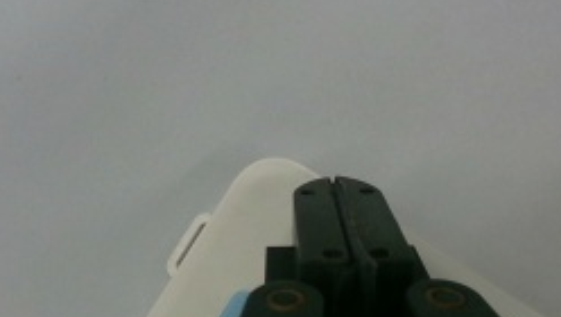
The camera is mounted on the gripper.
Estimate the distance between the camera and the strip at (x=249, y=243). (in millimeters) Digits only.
114
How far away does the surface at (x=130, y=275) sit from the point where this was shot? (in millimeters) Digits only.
147
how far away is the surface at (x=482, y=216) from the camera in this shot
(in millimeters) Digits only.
137
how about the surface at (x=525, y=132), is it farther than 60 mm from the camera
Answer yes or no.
yes
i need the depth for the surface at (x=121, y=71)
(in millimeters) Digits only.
157
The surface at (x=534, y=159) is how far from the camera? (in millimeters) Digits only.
137
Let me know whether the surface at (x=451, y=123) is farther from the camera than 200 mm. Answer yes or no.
no
